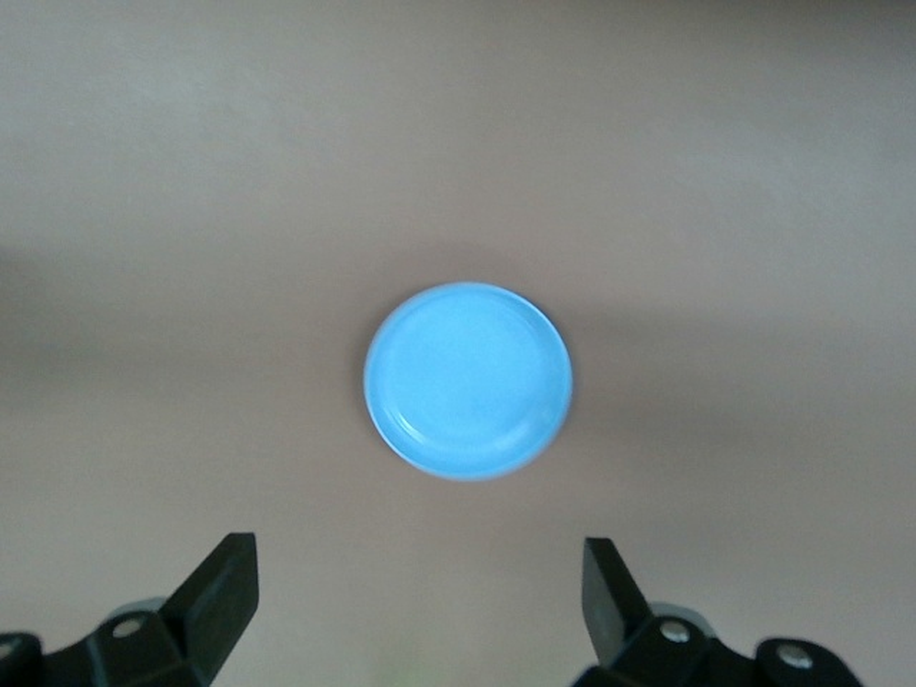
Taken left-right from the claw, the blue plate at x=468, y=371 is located 0.022 meters right.
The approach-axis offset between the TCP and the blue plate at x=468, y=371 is 0.392 meters.
